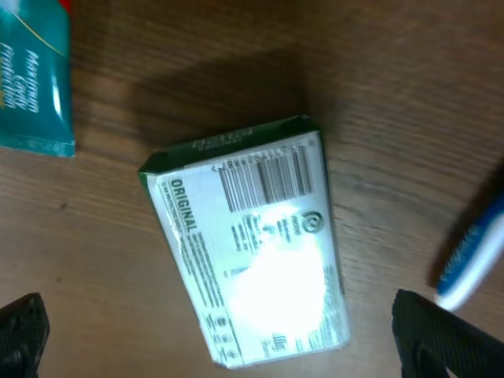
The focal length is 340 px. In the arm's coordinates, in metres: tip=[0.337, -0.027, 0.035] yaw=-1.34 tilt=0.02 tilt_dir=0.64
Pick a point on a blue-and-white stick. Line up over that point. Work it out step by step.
Blue-and-white stick: at (487, 242)
Going straight down, the gripper lands at: (211, 270)
Offset right in the image ≈ 0.102 m
Offset up in the image ≈ 0.003 m
Image right, in the arm's axes = (cos(yaw), sin(yaw)) = (cos(-1.34), sin(-1.34)) = (0.229, -0.973)
Image up, in the arm's axes = (-sin(yaw), cos(yaw)) = (0.973, 0.229)
Move = offset right * image right + offset up * image up = 0.102 * (0.229, -0.973) + 0.003 * (0.973, 0.229) = (0.026, -0.099) m
Target = tip + move = (0.337, -0.027) + (0.026, -0.099) = (0.363, -0.126) m
Distance to move = sqrt(0.026^2 + (-0.099)^2) = 0.102 m
Lined up already (within 0.02 m)? 0.102 >= 0.02, so no
